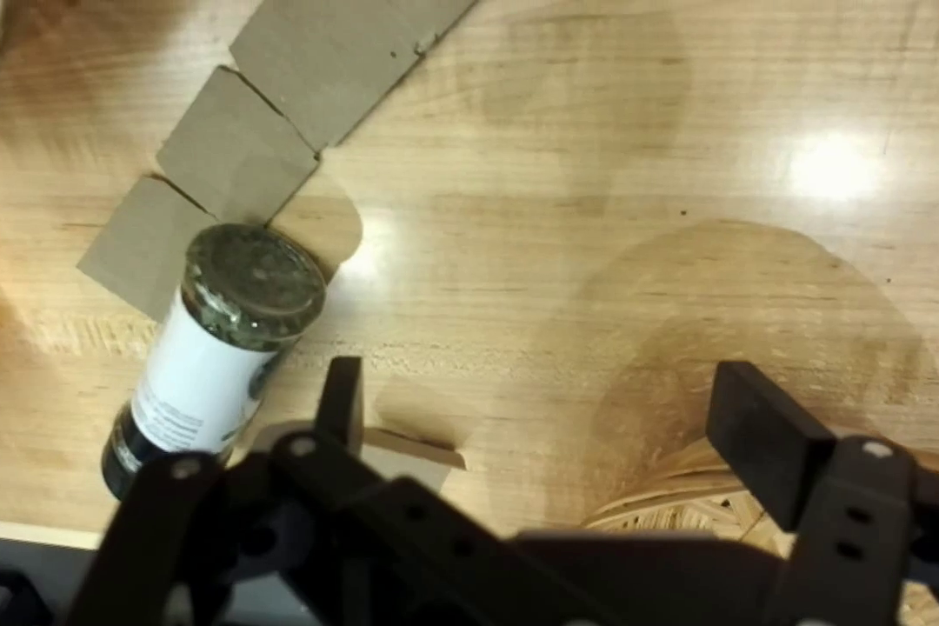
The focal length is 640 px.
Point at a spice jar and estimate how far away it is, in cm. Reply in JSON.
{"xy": [248, 301], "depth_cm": 20.3}
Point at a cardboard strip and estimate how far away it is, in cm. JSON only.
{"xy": [236, 157], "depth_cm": 22.1}
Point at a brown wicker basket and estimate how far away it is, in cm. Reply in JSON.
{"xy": [692, 496], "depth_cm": 20.5}
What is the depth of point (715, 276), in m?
0.21
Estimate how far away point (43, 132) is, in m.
0.23
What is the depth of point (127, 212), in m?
0.24
